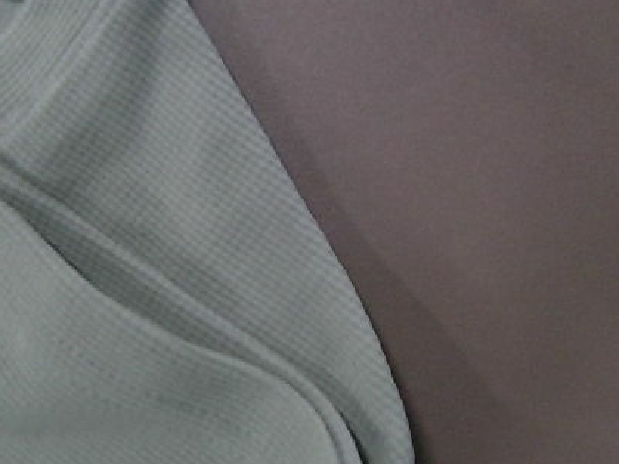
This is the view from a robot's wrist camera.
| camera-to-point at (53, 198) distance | 16.6 cm |
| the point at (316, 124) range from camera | 16.0 cm |
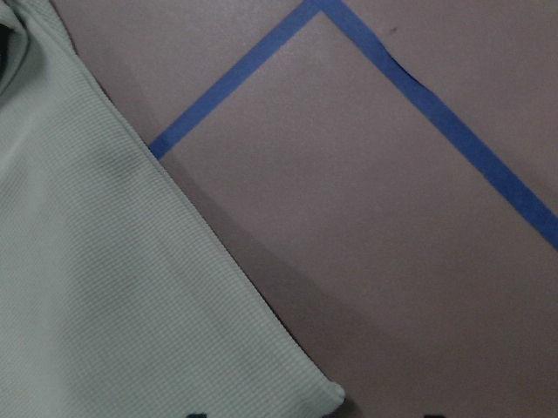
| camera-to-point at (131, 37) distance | 22.2 cm |
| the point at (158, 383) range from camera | 18.8 cm |
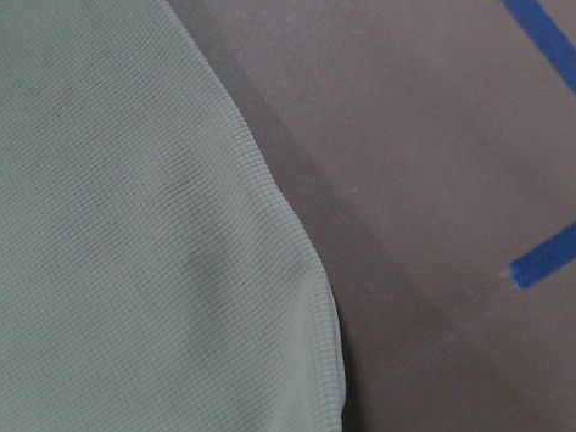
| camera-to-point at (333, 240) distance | 20.1 cm |
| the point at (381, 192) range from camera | 20.1 cm |
